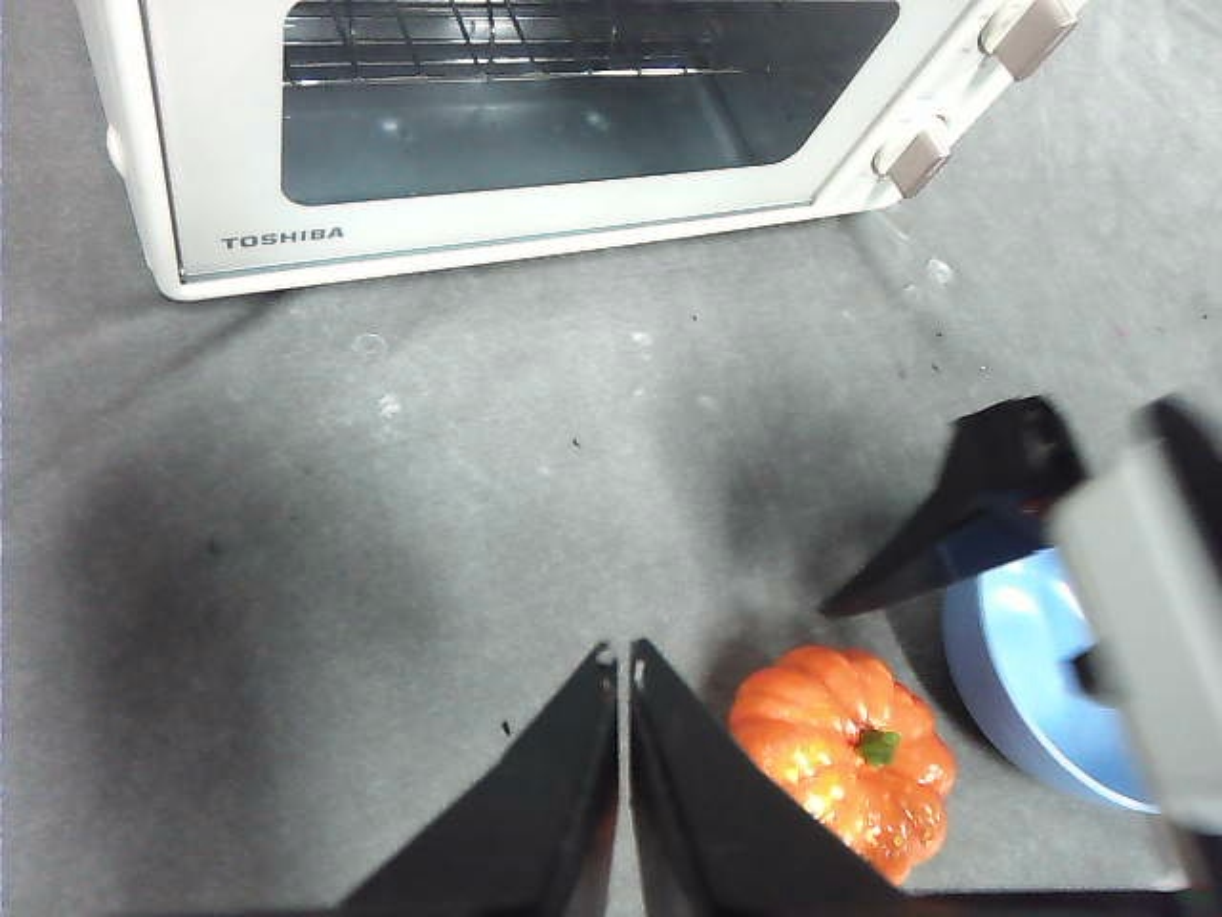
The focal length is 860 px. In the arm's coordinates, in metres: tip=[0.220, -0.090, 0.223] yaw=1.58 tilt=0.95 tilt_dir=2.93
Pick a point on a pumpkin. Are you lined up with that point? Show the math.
Pumpkin: pixel (844, 749)
Where the gripper would land if lowered straight down: (456, 864)
Offset right in the image ≈ 0.119 m
Offset up in the image ≈ 0.031 m
Image right, in the arm's axes = (cos(yaw), sin(yaw)) = (cos(1.58), sin(1.58)) = (-0.009, 1.000)
Image up, in the arm's axes = (-sin(yaw), cos(yaw)) = (-1.000, -0.009)
Move = offset right × image right + offset up × image up = 0.119 × (-0.009, 1.000) + 0.031 × (-1.000, -0.009) = (-0.032, 0.119) m
New position = tip + move = (0.220, -0.090) + (-0.032, 0.119) = (0.188, 0.029) m
Length of the move = √((-0.032)² + 0.119²) = 0.123 m
Lined up (within 0.02 m)? 0.123 ≥ 0.02, so no
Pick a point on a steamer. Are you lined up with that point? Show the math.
Steamer: pixel (478, 226)
Where the gripper would land if lowered straight down: (456, 864)
Offset right in the image ≈ -0.021 m, ignoring height (the point only appears right of the landing spot because of the viewpoint)
Offset up in the image ≈ 0.227 m
Image right, in the arm's axes = (cos(yaw), sin(yaw)) = (cos(1.58), sin(1.58)) = (-0.009, 1.000)
Image up, in the arm's axes = (-sin(yaw), cos(yaw)) = (-1.000, -0.009)
Move = offset right × image right + offset up × image up = -0.021 × (-0.009, 1.000) + 0.227 × (-1.000, -0.009) = (-0.227, -0.023) m
New position = tip + move = (0.220, -0.090) + (-0.227, -0.023) = (-0.007, -0.113) m
Length of the move = √((-0.227)² + (-0.023)²) = 0.228 m
Lined up (within 0.02 m)? 0.228 ≥ 0.02, so no
